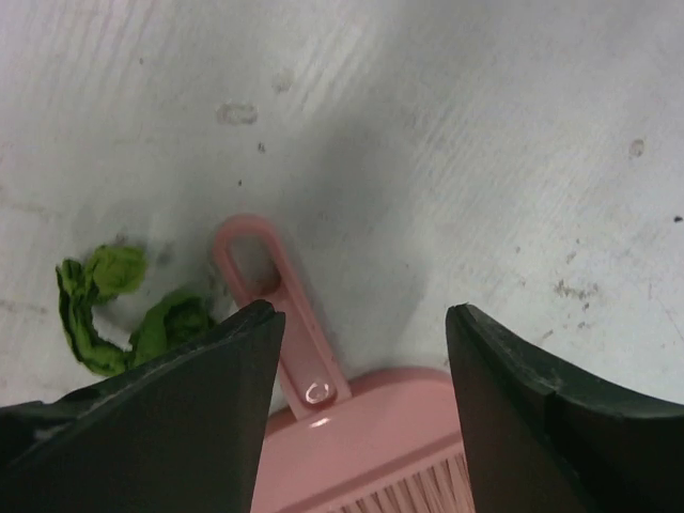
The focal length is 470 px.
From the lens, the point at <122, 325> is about 16cm away.
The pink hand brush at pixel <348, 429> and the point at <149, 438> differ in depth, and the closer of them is the point at <149, 438>.
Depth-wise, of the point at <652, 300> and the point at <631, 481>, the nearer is the point at <631, 481>.
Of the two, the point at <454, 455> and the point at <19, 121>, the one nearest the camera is the point at <19, 121>.
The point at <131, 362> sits 14cm from the camera.
